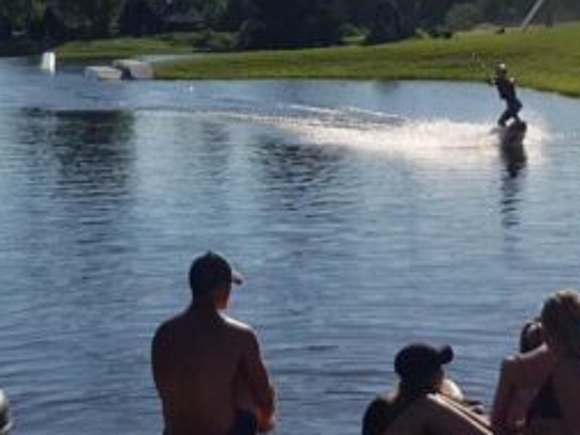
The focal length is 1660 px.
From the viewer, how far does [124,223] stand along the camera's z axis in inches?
1134

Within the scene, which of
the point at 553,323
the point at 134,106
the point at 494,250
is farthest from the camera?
the point at 134,106

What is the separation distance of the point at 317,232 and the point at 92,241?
3.75 meters

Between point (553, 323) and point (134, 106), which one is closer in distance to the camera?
point (553, 323)

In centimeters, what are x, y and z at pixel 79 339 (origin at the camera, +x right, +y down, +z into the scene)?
(-234, 136, 1834)

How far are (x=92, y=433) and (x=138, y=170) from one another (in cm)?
2505

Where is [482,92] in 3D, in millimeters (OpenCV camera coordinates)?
(9208, -5988, 80042)

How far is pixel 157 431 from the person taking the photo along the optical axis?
14.5 m

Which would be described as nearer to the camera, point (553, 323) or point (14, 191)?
point (553, 323)

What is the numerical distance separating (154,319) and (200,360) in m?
9.57

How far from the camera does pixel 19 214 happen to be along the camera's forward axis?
30.4 m

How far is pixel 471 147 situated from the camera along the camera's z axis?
46156 mm

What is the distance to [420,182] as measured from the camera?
118 feet

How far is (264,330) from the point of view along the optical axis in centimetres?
1882

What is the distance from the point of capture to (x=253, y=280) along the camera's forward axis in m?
22.3

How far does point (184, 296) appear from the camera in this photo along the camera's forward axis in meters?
20.9

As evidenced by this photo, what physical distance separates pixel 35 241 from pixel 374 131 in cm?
2748

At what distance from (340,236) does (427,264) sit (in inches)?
133

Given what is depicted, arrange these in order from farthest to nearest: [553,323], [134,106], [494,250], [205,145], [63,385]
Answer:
1. [134,106]
2. [205,145]
3. [494,250]
4. [63,385]
5. [553,323]

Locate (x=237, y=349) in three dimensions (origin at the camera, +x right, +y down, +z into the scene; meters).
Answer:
(-0.32, 0.81, 10.16)

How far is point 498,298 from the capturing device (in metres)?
20.7

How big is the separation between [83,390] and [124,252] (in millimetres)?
9060

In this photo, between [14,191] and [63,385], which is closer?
[63,385]
